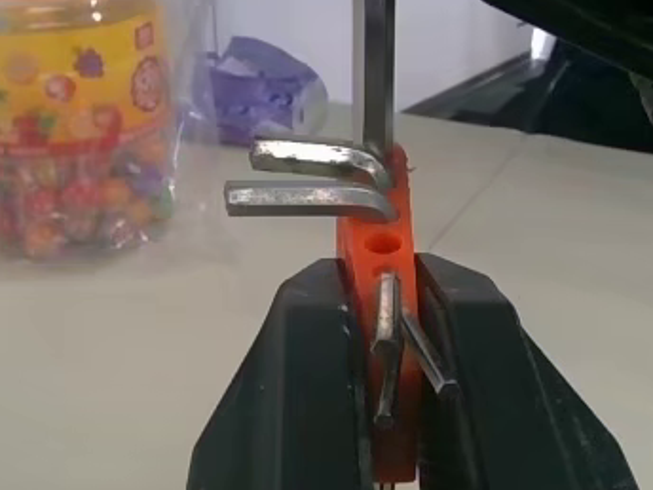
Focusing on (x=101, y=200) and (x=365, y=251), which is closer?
(x=365, y=251)

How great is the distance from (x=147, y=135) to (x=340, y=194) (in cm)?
39.2

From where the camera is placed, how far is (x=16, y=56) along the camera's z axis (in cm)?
40.0

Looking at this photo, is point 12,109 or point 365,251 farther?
point 12,109

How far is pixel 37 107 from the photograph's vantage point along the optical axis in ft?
1.347

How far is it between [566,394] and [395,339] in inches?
0.67

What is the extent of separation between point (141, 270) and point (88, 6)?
155 millimetres

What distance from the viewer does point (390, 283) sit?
0.270ft

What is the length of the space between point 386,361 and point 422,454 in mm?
11

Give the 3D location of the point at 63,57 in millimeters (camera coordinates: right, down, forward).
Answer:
(-145, -103, 406)

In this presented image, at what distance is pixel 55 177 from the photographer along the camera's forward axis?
42.8 centimetres

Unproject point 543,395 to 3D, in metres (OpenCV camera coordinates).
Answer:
(0.020, 0.014, 0.069)

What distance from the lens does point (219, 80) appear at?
65.4 cm

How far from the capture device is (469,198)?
1.842 feet

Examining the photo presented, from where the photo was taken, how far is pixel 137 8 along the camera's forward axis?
0.432m

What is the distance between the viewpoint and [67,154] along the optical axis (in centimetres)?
42.4

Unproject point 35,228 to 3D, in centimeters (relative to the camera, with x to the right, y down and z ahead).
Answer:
(-17.3, -0.9, 43.9)

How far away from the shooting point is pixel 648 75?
85 millimetres

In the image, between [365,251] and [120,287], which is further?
[120,287]

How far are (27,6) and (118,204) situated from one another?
125 mm

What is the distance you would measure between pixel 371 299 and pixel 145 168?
404 mm
